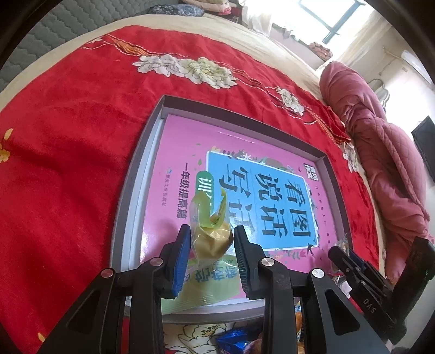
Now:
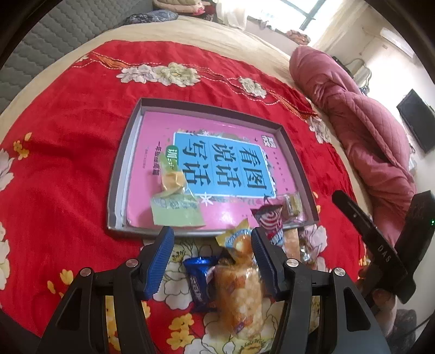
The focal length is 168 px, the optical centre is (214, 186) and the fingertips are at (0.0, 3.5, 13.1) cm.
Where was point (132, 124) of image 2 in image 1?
[149, 131]
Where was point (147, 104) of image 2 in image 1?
[170, 105]
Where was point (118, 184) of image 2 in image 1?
[126, 228]
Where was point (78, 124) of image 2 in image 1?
[71, 124]
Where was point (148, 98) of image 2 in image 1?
[172, 97]
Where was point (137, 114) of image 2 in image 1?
[157, 117]
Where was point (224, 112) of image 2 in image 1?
[267, 129]
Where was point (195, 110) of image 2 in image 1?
[232, 122]
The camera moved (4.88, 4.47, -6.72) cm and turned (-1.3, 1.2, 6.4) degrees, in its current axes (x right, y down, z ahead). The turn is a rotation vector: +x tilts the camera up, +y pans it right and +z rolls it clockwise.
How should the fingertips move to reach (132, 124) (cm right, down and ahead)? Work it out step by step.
In image 1: (149, 131)
Lens distortion: too large to triangulate
Depth by eye: about 22.1 cm
Right of the camera: about -12.4 cm
Down from the camera: about -9.5 cm
Offset = (right, down, depth) - fingertips = (-12.4, -9.5, 22.1) - (0.0, 3.5, 13.1) = (-12.4, -13.0, 9.0) cm
Between the fingers? no
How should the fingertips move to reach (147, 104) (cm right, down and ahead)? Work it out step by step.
In image 1: (170, 105)
Lens distortion: too large to triangulate
Depth by eye: about 25.4 cm
Right of the camera: about -11.8 cm
Down from the camera: about -14.4 cm
Offset = (right, down, depth) - fingertips = (-11.8, -14.4, 25.4) - (0.0, 3.5, 13.1) = (-11.8, -17.9, 12.3) cm
Between the fingers? no
